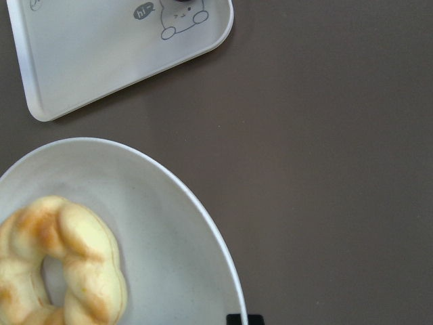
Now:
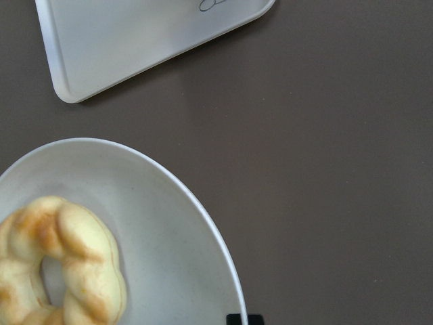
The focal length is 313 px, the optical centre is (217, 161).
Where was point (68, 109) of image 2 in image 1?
[42, 127]
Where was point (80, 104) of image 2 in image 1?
[54, 122]
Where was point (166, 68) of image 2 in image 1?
[132, 92]
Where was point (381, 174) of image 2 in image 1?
[324, 202]
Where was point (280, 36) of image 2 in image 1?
[235, 66]
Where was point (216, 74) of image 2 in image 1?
[177, 100]
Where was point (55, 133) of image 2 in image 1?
[30, 149]
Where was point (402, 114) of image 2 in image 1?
[343, 146]
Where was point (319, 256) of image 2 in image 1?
[268, 278]
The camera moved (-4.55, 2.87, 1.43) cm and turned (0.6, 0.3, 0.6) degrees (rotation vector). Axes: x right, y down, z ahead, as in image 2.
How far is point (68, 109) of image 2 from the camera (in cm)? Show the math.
Match in image 1: (42, 127)
Lens distortion: small
Corrected for the turn = (42, 127) rotated by (-0.6, -0.3, -0.6) degrees = (40, 132)
Shift in x = 40 - 68 = -28 px
Pixels from centre = 40 - 217 = -177 px
Depth = (focal length * move right - pixels from centre * move ahead) / shift = (313 * (-4.55) - (-177) * 1.43) / (-28) = (-1424.15 - (-253.11)) / (-28) = -1171.04 / (-28) = 41.8 cm
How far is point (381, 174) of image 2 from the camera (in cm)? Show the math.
Match in image 1: (324, 202)
Lens distortion: small
Corrected for the turn = (324, 202) rotated by (-0.6, -0.3, -0.6) degrees = (323, 204)
Shift in x = 323 - 381 = -58 px
Pixels from centre = 323 - 217 = 106 px
Depth = (focal length * move right - pixels from centre * move ahead) / shift = (313 * (-4.55) - 106 * 1.43) / (-58) = (-1424.15 - 151.58) / (-58) = -1575.73 / (-58) = 27.2 cm
